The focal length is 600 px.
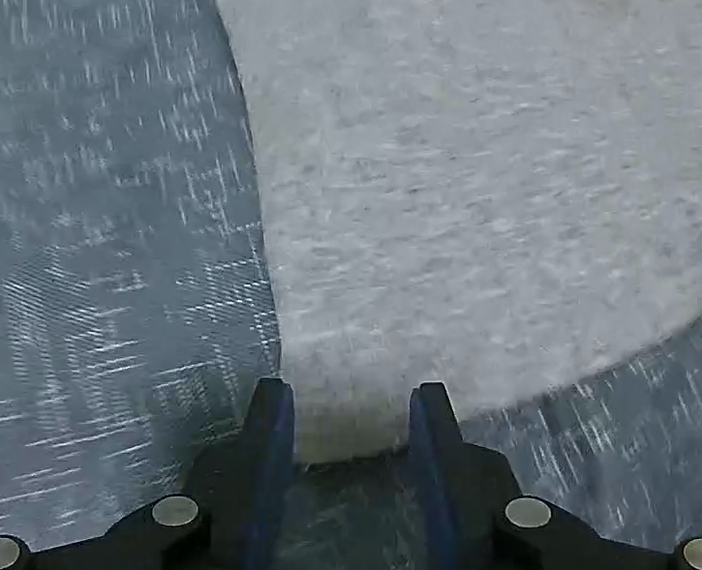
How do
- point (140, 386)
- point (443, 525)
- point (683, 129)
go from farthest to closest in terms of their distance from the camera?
point (683, 129) → point (140, 386) → point (443, 525)

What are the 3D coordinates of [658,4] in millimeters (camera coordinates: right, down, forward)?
(166, -147, 262)

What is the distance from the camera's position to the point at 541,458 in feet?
0.609

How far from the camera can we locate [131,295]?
174 mm

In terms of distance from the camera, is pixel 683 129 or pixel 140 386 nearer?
pixel 140 386

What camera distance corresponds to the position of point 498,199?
0.204 m

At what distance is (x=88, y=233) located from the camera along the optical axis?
17.7 cm

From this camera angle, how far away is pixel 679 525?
18.8cm

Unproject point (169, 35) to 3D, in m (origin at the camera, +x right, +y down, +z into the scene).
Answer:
(-0.069, -0.094, 0.204)

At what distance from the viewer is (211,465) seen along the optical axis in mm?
91

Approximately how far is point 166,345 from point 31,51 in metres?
0.125

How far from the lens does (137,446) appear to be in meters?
0.162

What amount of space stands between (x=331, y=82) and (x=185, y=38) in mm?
59

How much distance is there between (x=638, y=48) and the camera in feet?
0.807

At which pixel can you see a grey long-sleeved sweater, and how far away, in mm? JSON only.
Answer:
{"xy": [493, 62], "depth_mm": 228}

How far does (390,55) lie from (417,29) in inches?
0.77

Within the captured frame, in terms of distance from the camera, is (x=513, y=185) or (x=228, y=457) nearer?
(x=228, y=457)

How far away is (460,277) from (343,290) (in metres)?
0.039
